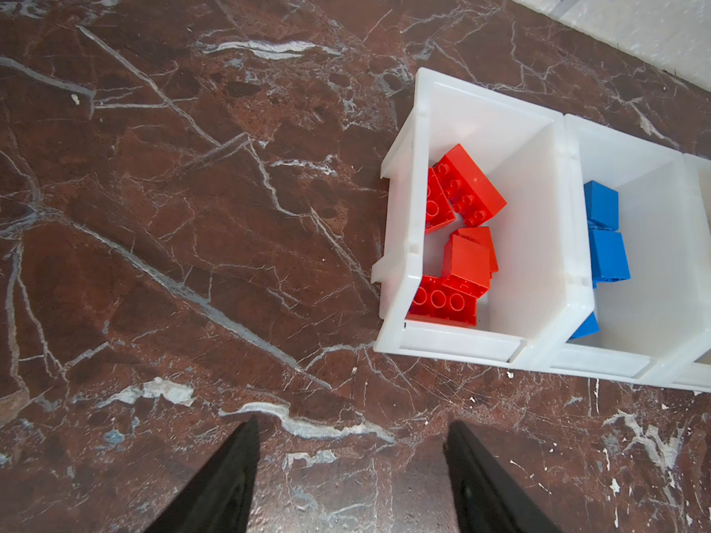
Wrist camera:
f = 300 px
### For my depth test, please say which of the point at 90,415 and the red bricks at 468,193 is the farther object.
red bricks at 468,193

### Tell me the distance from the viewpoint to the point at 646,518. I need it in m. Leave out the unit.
0.262

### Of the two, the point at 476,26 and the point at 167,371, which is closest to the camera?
point at 167,371

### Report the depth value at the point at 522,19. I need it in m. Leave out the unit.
0.371

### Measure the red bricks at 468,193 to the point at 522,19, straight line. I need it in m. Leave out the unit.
0.276

